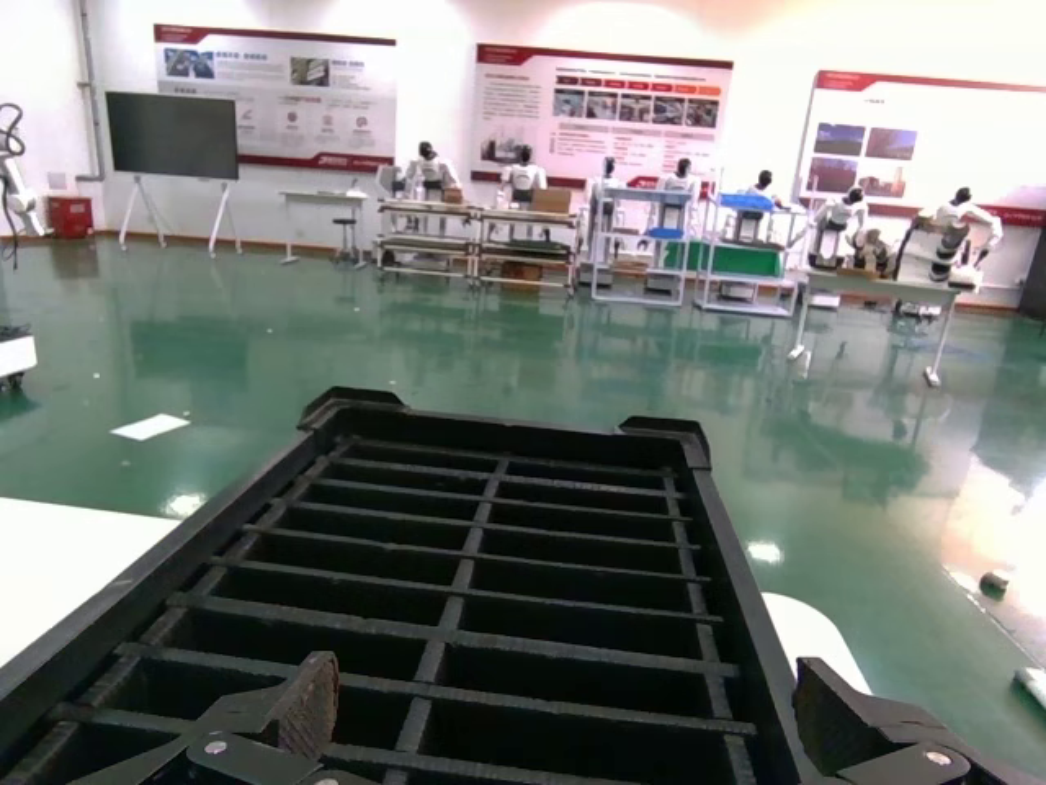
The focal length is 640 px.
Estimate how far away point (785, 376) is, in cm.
413.6
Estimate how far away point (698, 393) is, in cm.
363.8
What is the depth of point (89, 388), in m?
2.965
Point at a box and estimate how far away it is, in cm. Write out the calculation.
Pixel: (71, 216)
Edges: (70, 197), (70, 237)
Size in pixels = 237 - 197 = 40 px
Physical size ~ 40.3 cm
Distance from the camera = focal length * physical size / size in pixels = 640 * 40.3 / 40 = 644.8 cm
